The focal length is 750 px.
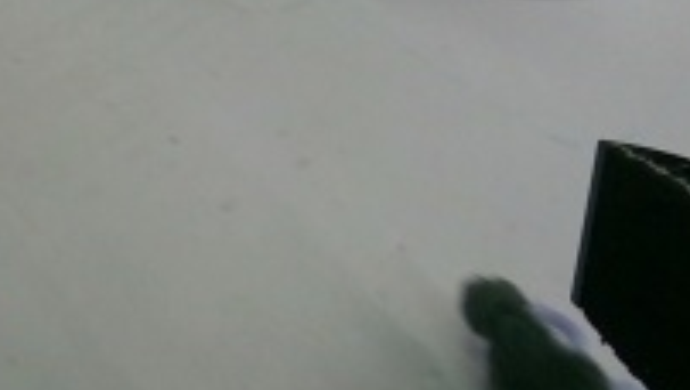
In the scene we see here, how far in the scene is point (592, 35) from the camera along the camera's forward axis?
323 mm

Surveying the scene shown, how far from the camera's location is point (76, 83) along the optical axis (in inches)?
9.80

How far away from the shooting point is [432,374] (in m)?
0.21

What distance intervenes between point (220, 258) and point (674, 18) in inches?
9.16

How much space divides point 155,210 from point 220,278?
0.03 meters

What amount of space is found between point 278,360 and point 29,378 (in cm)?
6.6

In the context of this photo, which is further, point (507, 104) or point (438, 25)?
point (438, 25)

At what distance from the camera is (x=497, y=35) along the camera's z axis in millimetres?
311

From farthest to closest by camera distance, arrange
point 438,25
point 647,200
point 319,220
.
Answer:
point 438,25 → point 319,220 → point 647,200

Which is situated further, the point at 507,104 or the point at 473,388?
the point at 507,104

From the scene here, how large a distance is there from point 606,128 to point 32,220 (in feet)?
0.67

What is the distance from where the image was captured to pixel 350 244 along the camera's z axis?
0.758 feet

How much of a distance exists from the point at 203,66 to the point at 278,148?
1.83 inches

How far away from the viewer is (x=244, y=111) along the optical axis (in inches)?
10.09

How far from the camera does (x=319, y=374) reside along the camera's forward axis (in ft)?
0.67

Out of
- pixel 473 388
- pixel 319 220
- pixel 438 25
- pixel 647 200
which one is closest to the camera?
pixel 647 200

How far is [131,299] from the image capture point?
0.669ft

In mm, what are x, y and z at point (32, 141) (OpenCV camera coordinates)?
(-102, -17, 230)

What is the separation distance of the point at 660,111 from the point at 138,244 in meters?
0.20

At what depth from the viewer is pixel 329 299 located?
218mm

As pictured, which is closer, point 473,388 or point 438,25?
point 473,388

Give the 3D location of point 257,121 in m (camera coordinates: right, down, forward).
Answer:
(-0.031, -0.025, 0.255)

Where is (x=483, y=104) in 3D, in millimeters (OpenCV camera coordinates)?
(48, -33, 282)
